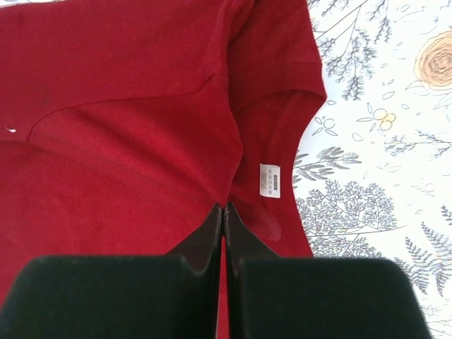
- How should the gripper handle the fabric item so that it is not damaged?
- Pinch gently and lift slowly.
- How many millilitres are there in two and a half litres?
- 2,500 millilitres
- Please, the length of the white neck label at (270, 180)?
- 0.027 m
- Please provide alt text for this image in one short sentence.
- A black gripper reaches down to a red garment on a surface with a botanical print.
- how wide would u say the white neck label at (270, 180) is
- 0.016 m
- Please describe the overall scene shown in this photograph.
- A red garment with a small white label lies partly folded on a white surface decorated with drawings of plants. The dark fingers of a gripper extend from the bottom of the view, with their tips meeting at the fabric.
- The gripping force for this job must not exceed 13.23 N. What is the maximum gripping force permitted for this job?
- 13.23 N
